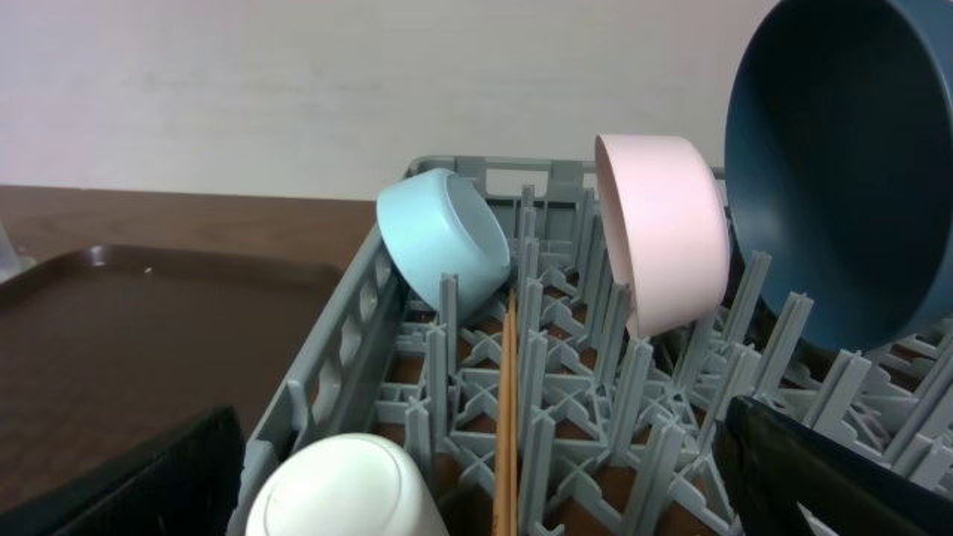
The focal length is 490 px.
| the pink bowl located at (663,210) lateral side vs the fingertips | right |
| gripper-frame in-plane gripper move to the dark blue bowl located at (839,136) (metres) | 0.228 to the right, 0.021 up |
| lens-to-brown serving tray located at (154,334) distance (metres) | 0.386 |
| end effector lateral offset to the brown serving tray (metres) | 0.258 to the left |
